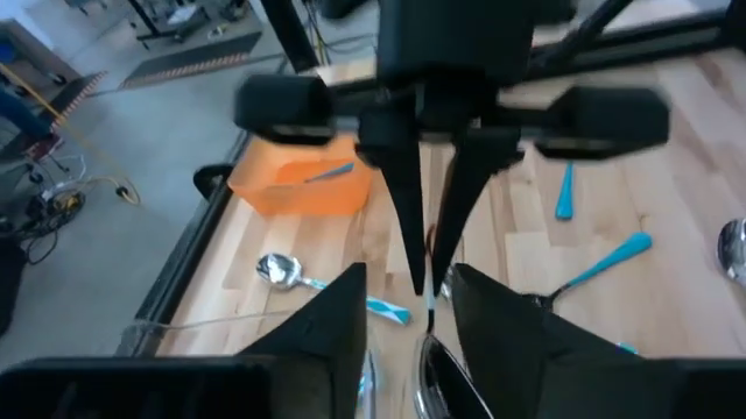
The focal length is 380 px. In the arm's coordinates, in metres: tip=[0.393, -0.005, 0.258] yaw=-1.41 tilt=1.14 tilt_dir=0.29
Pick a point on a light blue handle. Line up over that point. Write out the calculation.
Light blue handle: at (638, 243)
Spot straight below the gripper: below the image
Gap right in the image ≈ 0.185 m
Gap up in the image ≈ 0.171 m
Image right, in the arm's axes = (cos(yaw), sin(yaw)) = (cos(-1.41), sin(-1.41)) = (0.160, -0.987)
Image up, in the arm's axes = (-sin(yaw), cos(yaw)) = (0.987, 0.160)
Move = gap right × image right + gap up × image up = 0.185 × (0.160, -0.987) + 0.171 × (0.987, 0.160) = (0.198, -0.155) m
New position = tip + move = (0.393, -0.005) + (0.198, -0.155) = (0.591, -0.160) m
Distance to move = √(0.198² + (-0.155)²) = 0.251 m
Lined up before the move (within 0.02 m)? 0.251 ≥ 0.02, so no
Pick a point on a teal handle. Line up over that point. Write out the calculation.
Teal handle: at (385, 309)
Spot straight below the gripper: below the image
Gap right in the image ≈ -0.069 m
Gap up in the image ≈ 0.140 m
Image right, in the arm's axes = (cos(yaw), sin(yaw)) = (cos(-1.41), sin(-1.41)) = (0.160, -0.987)
Image up, in the arm's axes = (-sin(yaw), cos(yaw)) = (0.987, 0.160)
Move = gap right × image right + gap up × image up = -0.069 × (0.160, -0.987) + 0.140 × (0.987, 0.160) = (0.127, 0.091) m
New position = tip + move = (0.393, -0.005) + (0.127, 0.091) = (0.520, 0.086) m
Distance to move = √(0.127² + 0.091²) = 0.156 m
Lined up before the move (within 0.02 m)? 0.156 ≥ 0.02, so no
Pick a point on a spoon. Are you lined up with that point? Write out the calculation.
Spoon: at (278, 267)
Spot straight below the gripper: below the image
Gap right in the image ≈ -0.200 m
Gap up in the image ≈ 0.210 m
Image right, in the arm's axes = (cos(yaw), sin(yaw)) = (cos(-1.41), sin(-1.41)) = (0.160, -0.987)
Image up, in the arm's axes = (-sin(yaw), cos(yaw)) = (0.987, 0.160)
Move = gap right × image right + gap up × image up = -0.200 × (0.160, -0.987) + 0.210 × (0.987, 0.160) = (0.175, 0.231) m
New position = tip + move = (0.393, -0.005) + (0.175, 0.231) = (0.568, 0.226) m
Distance to move = √(0.175² + 0.231²) = 0.290 m
Lined up (within 0.02 m)? 0.290 ≥ 0.02, so no
